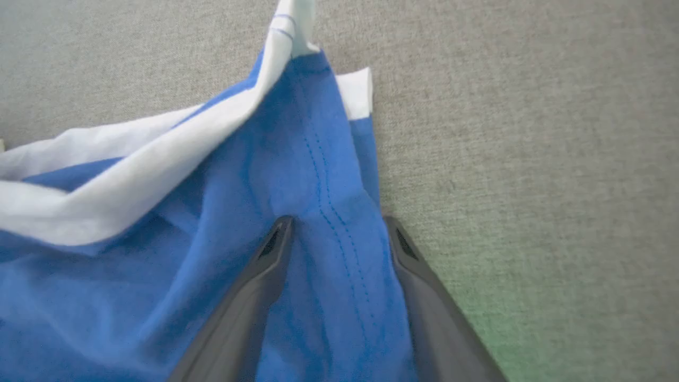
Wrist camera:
the shorts at (297, 175) z distance from camera = 10.3 centimeters
point (607, 54) range from camera = 10.1 centimeters
depth reading for point (502, 244) = 9.1 centimeters
